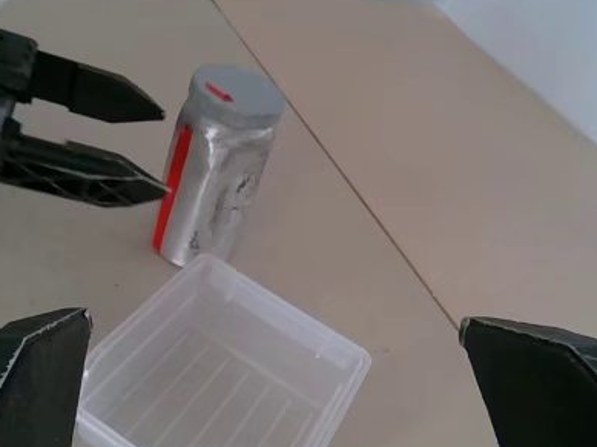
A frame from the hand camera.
The spot at pixel 375,340 closer than 30 inches to the lens? -> yep
i need the depth for the spot at pixel 531,341
Round it. -> 3 inches
Can you estimate how far the spot at pixel 63,171 is from the spot at pixel 375,340? Round it. -> 8 inches
For the spot at pixel 326,189 and the spot at pixel 280,430, whose distance to the camera is larger? -> the spot at pixel 326,189
What's the camera depth reading for the spot at pixel 63,171? Round it. -> 11 inches
What's the distance from my viewpoint to the spot at pixel 123,374? Round it. -> 11 inches
how about the spot at pixel 346,212, is it farther than 10 inches from the camera -> yep
Roughly how far is the spot at pixel 346,212 from the spot at pixel 326,189 in the actual scene? Round it. -> 1 inch
